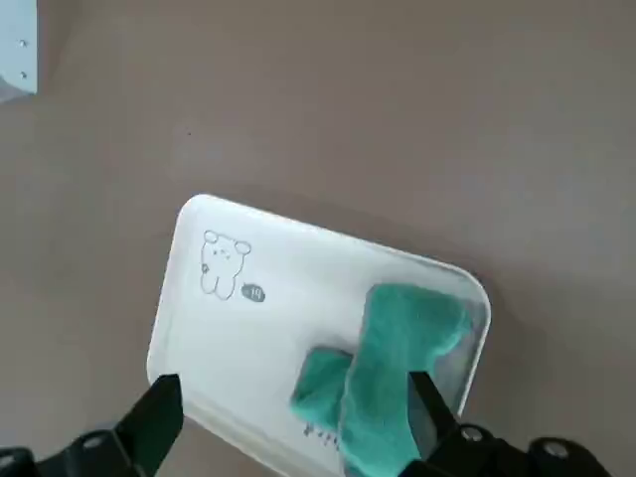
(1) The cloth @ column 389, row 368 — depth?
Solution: 28.4 centimeters
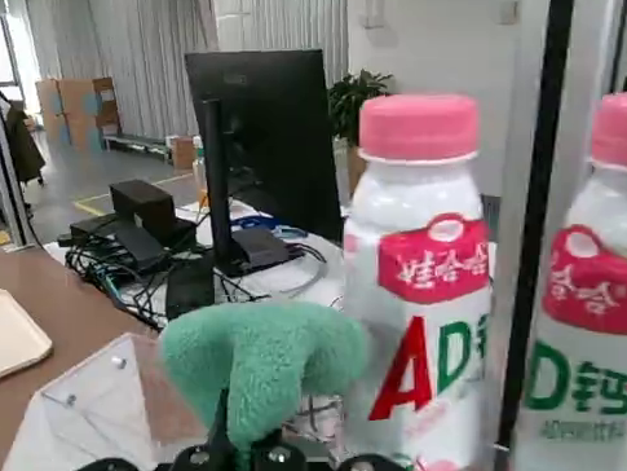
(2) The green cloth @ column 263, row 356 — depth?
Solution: 13.2 centimeters
